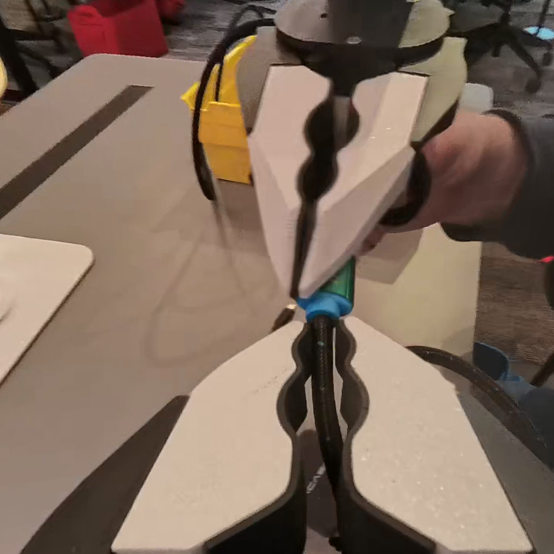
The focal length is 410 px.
I need to know which of the spot at pixel (540, 381) and the spot at pixel (208, 366) is farther from the camera.
spot at pixel (540, 381)
What's the distance from my viewpoint to the spot at pixel (409, 368)? Give it in centimeters. Digits only.
9.7
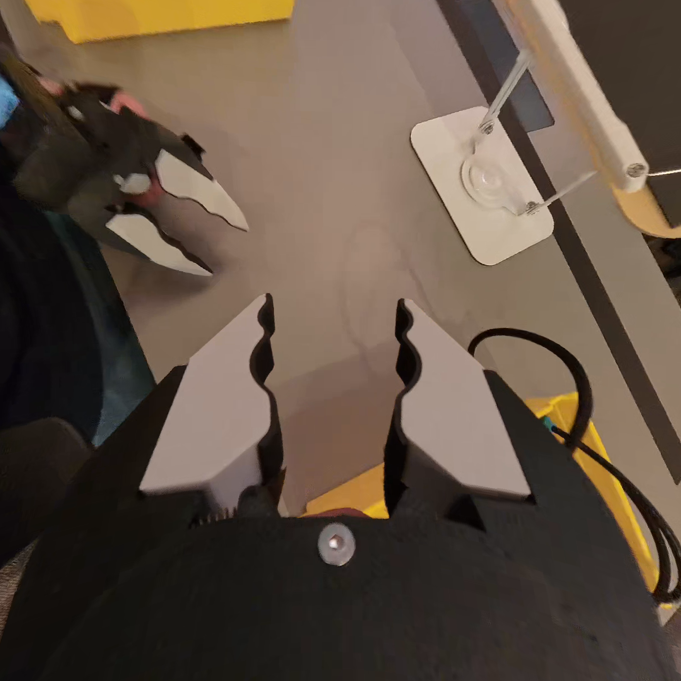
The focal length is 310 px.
I need to know which of the spot at pixel (472, 276) and the spot at pixel (426, 525) is farther from the camera.
spot at pixel (472, 276)
What's the distance from my viewpoint to the spot at pixel (490, 496)? Give it in centimeters. Digits only.
6.3
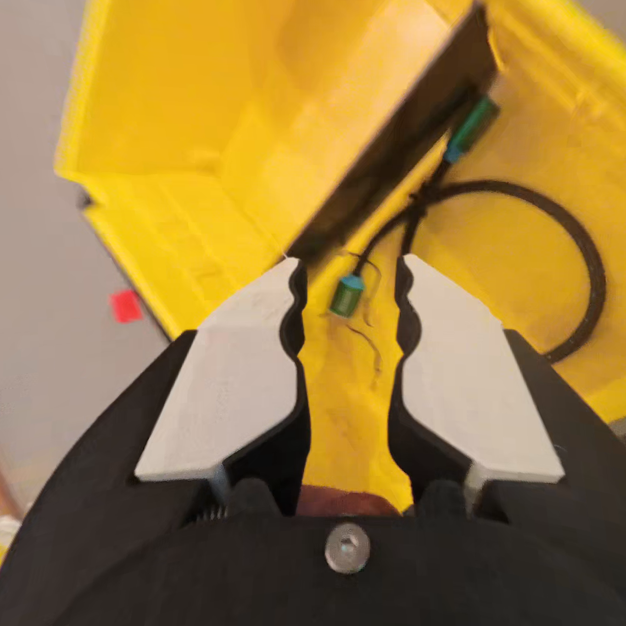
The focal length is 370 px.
I need to know which of the spot at pixel (287, 464) and the spot at pixel (15, 392) is farther from the camera.
spot at pixel (15, 392)
What's the distance from my viewpoint to the spot at pixel (492, 349)? Give it in centimeters. Digits only.
8.3
